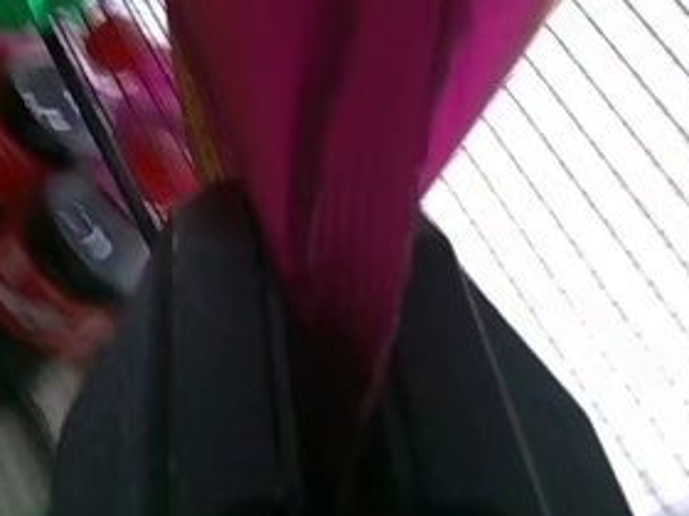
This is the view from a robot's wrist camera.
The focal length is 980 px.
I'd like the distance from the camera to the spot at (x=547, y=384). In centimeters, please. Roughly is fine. Depth: 7 cm.
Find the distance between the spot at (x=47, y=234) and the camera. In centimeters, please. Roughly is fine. Looks like 35 cm.
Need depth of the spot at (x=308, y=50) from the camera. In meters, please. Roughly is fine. Approximately 0.07 m.
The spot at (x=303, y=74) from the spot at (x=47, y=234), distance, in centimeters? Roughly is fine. Approximately 30 cm.
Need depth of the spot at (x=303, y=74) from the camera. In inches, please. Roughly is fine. I'd say 3 in.
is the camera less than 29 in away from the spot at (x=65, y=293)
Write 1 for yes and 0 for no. 1
